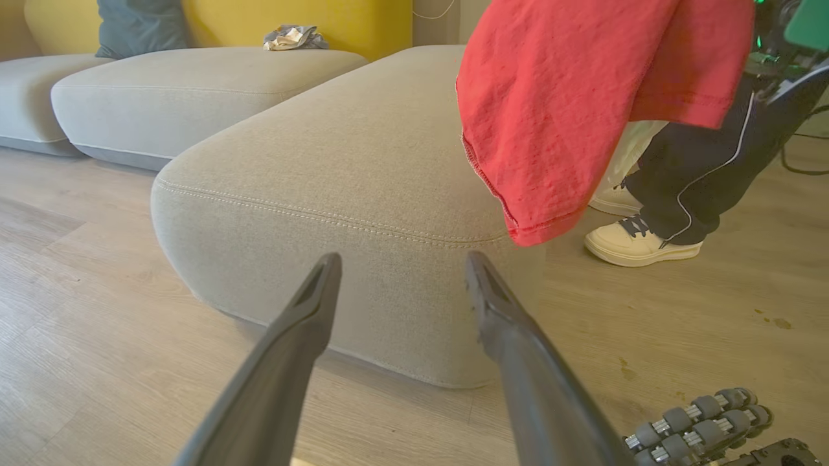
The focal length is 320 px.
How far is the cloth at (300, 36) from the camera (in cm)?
108.4
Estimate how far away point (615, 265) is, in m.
0.756
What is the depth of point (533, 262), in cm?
35.6
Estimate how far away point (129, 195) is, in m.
1.036
